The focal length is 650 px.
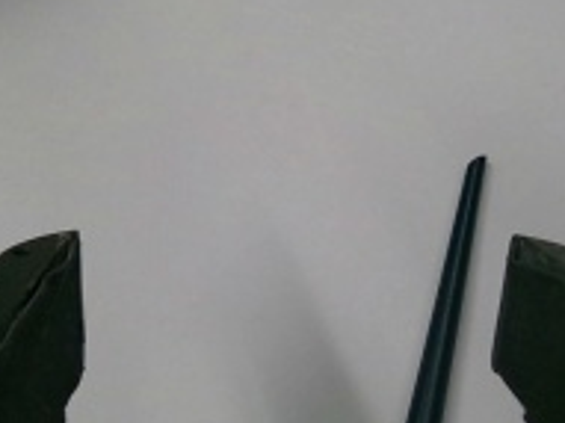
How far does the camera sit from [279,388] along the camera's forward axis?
0.168 m

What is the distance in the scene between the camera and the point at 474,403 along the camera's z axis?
0.158 meters

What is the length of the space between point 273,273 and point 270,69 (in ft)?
0.284

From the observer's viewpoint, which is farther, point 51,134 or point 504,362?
point 51,134

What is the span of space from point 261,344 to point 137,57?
139mm

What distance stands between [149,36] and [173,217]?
0.096 metres

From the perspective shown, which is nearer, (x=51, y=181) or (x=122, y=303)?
(x=122, y=303)

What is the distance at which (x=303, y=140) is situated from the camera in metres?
0.216

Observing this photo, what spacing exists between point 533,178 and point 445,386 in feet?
0.227

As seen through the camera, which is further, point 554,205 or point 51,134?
point 51,134

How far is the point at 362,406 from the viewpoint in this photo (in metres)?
0.162

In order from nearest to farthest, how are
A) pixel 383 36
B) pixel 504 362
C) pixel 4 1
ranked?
1. pixel 504 362
2. pixel 383 36
3. pixel 4 1

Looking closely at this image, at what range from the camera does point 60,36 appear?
277 mm

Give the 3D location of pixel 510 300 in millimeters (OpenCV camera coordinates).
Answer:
(34, 13, 99)

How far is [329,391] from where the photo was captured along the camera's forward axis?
0.165 metres

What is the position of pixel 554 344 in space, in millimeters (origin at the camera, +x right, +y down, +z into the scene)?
(36, 18, 88)

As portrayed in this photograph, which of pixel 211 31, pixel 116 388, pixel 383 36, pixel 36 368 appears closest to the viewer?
pixel 36 368

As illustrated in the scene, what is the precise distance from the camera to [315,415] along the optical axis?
16.3 centimetres

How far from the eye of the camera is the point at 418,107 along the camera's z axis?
0.215m

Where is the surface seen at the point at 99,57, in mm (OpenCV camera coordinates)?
(-77, -64, 263)

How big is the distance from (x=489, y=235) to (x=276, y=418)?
77mm

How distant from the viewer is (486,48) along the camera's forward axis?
0.224 metres

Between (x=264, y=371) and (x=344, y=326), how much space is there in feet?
0.081
